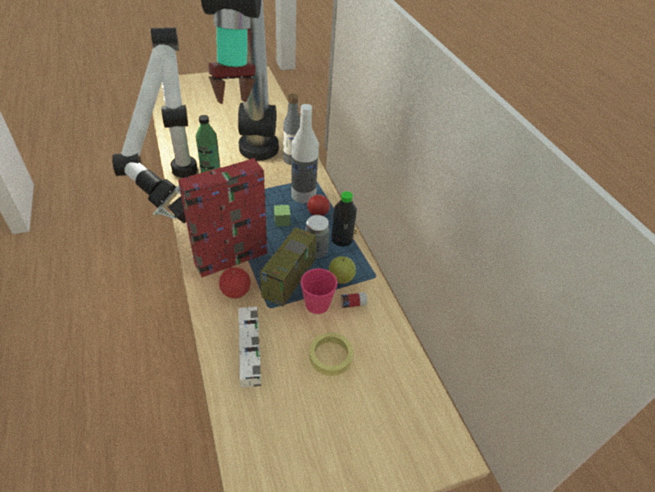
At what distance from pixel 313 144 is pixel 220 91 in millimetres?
334

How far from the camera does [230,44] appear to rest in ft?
3.499

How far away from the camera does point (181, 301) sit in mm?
1963

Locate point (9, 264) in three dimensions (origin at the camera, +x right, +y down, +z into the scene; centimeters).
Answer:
(-130.5, 7.6, 204.3)

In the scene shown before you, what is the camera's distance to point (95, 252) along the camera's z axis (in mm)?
2117

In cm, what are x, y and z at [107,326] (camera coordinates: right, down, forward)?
(-82.1, 30.1, 186.1)

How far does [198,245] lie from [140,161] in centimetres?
39.8

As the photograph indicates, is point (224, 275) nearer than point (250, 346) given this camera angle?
No

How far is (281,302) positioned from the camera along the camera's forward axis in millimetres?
1217

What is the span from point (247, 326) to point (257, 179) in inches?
13.32

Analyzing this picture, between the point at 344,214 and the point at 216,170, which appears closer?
the point at 216,170

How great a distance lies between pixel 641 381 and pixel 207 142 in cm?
121.8

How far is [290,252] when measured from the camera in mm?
1220

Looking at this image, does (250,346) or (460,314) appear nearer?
(250,346)

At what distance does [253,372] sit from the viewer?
1055 mm

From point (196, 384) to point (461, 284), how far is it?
95.5cm

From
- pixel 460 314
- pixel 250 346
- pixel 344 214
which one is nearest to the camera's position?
pixel 250 346

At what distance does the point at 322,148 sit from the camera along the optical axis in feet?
9.032

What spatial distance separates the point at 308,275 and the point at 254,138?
61.2 centimetres

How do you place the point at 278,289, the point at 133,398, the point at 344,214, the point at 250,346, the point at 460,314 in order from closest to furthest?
the point at 250,346
the point at 278,289
the point at 344,214
the point at 460,314
the point at 133,398

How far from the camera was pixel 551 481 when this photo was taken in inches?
50.57

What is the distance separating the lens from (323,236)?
1286 millimetres

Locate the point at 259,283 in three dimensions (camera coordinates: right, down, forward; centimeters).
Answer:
(-17.5, 9.5, 127.3)
